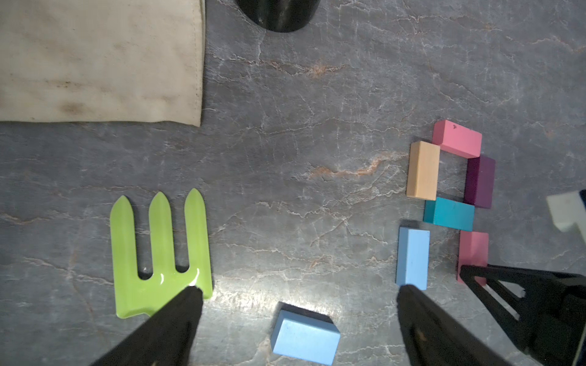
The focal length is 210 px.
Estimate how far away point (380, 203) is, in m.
0.229
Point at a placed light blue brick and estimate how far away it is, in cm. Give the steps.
Pixel: (306, 338)
Edges: (273, 330), (337, 347)
Span in the image = sqrt((337 - 273)^2 + (347 - 330)^2) = 66 px
True span: about 6.3 cm
Distance = focal length * true span / span in the image = 210 * 6.3 / 66 = 20.0 cm
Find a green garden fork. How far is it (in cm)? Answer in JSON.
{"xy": [141, 295], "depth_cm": 16.3}
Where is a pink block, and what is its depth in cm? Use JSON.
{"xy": [456, 139], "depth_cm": 24.3}
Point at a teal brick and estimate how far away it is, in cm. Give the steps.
Pixel: (446, 212)
Edges: (446, 226), (452, 200)
Span in the image = sqrt((452 - 446)^2 + (226 - 200)^2) = 27 px
True span: about 2.9 cm
Distance = focal length * true span / span in the image = 210 * 2.9 / 27 = 22.6 cm
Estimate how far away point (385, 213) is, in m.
0.231
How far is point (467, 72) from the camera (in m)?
0.272
